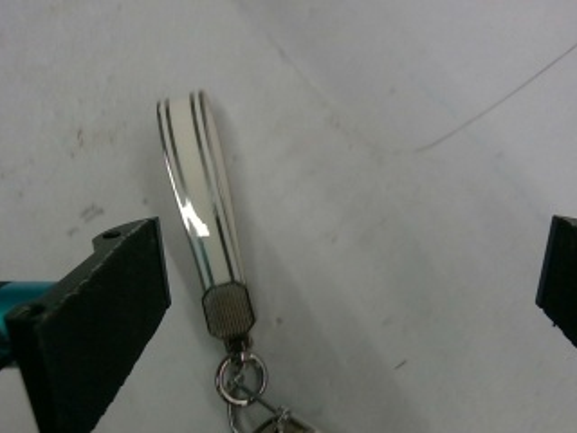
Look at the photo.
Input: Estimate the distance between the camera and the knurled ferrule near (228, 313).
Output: 0.132 meters.
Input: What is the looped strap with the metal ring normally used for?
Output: It is normally used to hold keys together and make them easy to carry.
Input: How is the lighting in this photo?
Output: The lighting is rather dim, with a bright reflection on the shiny strap.
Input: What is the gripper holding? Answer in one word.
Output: Nothing
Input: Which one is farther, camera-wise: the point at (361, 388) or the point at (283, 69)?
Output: The point at (283, 69).
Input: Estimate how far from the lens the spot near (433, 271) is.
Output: 0.140 meters.
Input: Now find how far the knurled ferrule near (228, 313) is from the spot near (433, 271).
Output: 0.074 meters.
